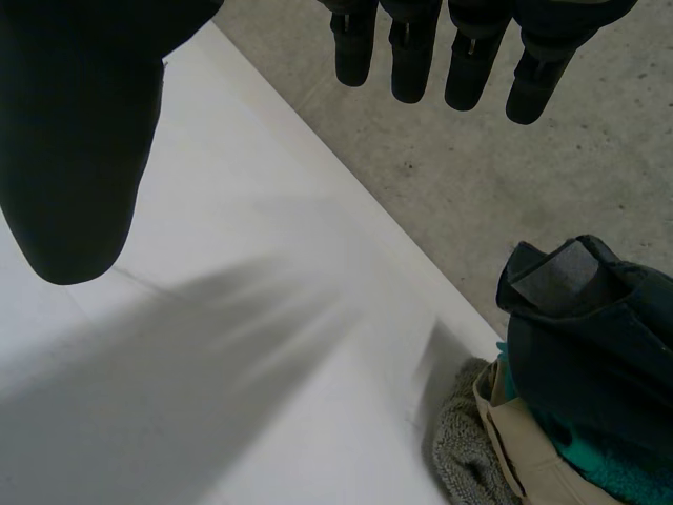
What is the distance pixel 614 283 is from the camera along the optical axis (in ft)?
0.758

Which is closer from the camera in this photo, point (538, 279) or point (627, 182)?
point (538, 279)

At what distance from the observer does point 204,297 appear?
24.4cm

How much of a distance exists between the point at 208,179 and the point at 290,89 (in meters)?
0.434

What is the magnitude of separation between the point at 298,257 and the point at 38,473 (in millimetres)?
239

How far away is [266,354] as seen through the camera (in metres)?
0.247

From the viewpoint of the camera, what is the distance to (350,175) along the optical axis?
68.2 centimetres

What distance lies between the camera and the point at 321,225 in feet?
1.439

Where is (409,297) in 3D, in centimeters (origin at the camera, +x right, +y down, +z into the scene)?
(8.8, 5.5, 47.7)

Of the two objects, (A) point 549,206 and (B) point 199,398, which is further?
(A) point 549,206

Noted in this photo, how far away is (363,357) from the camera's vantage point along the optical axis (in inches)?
12.51

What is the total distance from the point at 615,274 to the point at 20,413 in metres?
0.284

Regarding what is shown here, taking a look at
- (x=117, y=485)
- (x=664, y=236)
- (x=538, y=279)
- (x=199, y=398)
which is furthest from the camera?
(x=664, y=236)

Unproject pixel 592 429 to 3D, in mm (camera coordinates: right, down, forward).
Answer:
(141, 98, 223)

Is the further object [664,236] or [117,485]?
[664,236]

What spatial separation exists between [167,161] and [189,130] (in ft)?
0.232

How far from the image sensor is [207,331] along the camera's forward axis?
0.746 ft

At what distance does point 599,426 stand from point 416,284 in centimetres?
33.1

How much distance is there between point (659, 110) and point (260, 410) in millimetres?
611

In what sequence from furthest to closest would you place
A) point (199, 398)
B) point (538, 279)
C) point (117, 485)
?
point (538, 279)
point (199, 398)
point (117, 485)

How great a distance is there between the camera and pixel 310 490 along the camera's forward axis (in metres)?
0.203

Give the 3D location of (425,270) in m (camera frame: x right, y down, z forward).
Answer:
(0.135, 0.032, 0.606)

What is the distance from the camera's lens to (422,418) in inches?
12.49
